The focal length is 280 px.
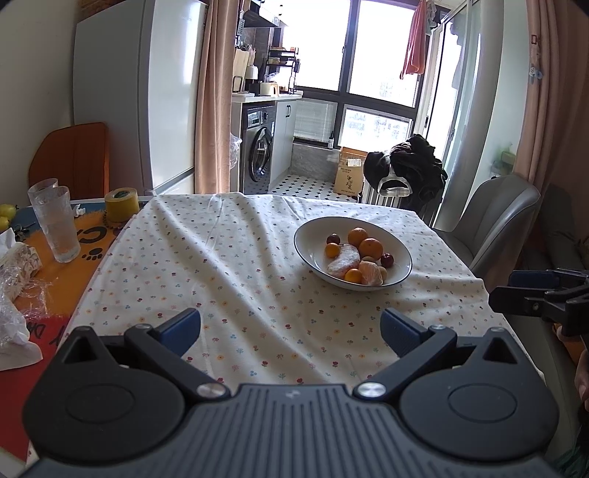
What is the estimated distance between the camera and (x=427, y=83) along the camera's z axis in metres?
2.092

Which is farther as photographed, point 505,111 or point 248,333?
point 505,111

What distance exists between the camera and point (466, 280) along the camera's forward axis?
0.457 m

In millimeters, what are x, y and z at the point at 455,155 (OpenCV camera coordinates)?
(913, -496, 1260)

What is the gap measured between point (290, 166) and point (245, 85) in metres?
1.203

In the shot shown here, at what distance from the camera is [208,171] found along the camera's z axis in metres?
1.347

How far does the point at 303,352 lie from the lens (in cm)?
31.8

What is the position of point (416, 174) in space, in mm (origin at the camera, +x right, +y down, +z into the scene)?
(632, -360, 1250)

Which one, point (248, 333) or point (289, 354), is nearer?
point (289, 354)

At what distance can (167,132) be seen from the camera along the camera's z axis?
1.005 m

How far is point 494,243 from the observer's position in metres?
0.880

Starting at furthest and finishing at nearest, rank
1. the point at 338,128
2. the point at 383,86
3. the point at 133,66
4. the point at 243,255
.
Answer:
the point at 338,128
the point at 383,86
the point at 133,66
the point at 243,255

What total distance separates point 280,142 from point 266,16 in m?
1.226

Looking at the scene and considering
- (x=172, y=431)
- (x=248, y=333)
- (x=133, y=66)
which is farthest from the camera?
(x=133, y=66)

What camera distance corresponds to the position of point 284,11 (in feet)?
6.172

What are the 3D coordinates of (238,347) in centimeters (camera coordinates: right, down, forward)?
(-6.4, 12.3, 31.0)

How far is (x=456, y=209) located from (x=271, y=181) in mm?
1709

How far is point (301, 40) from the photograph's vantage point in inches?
94.04

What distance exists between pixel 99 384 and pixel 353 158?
107.24 inches

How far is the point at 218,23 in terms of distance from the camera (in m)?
0.961

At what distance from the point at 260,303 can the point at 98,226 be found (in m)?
0.415

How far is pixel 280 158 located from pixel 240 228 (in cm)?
223.3

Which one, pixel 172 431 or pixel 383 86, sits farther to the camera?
pixel 383 86
